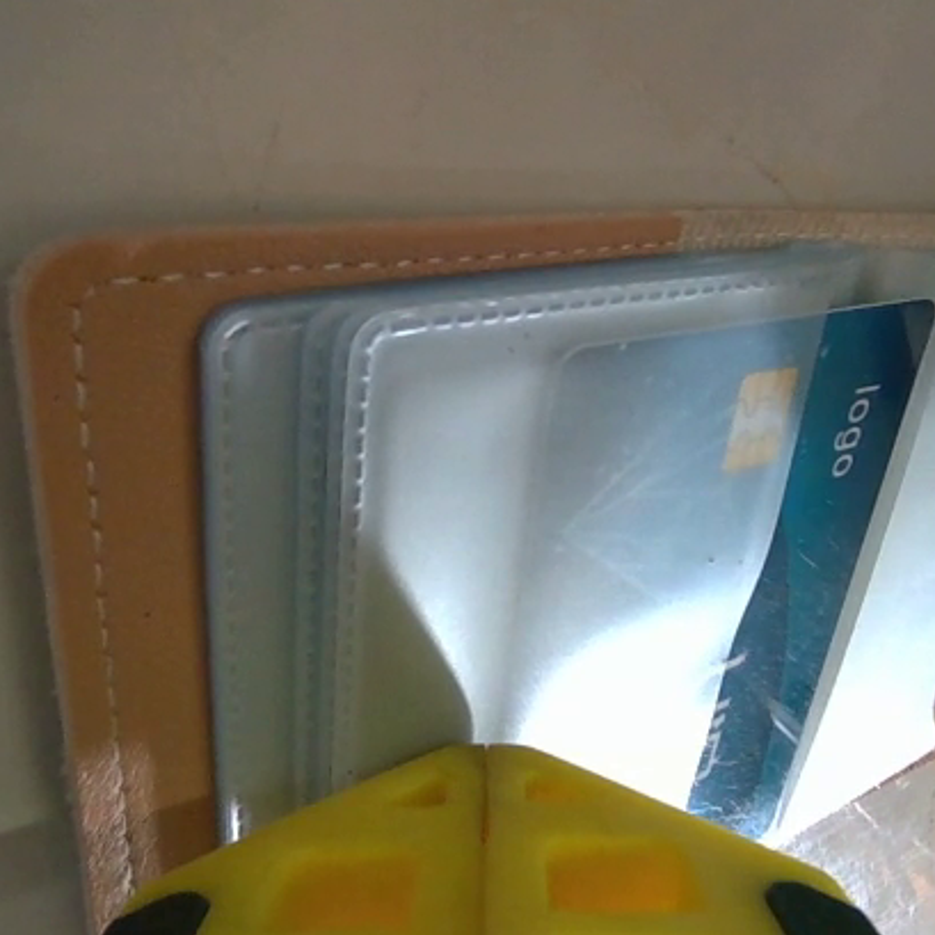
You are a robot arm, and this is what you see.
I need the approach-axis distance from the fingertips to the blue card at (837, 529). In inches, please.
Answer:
1.2
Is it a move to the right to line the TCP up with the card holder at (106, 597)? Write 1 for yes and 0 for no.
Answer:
0
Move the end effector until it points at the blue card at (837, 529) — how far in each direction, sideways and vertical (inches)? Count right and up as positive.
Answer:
(1.8, 0.5)
